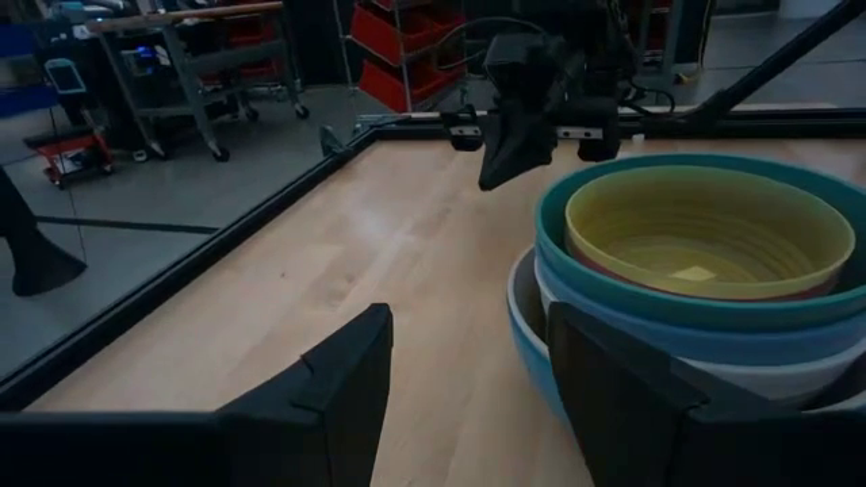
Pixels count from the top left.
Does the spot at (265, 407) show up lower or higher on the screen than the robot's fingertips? lower
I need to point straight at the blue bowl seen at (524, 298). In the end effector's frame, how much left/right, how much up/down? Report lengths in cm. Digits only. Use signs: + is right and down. [3.9, 5.5]
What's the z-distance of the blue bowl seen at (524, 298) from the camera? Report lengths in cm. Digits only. 24.6
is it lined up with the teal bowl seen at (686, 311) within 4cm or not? nope
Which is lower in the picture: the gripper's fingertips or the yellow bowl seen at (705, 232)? the gripper's fingertips
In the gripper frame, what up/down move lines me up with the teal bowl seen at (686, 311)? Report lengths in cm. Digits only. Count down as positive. 2.5
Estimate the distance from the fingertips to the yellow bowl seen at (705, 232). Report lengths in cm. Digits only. 21.0
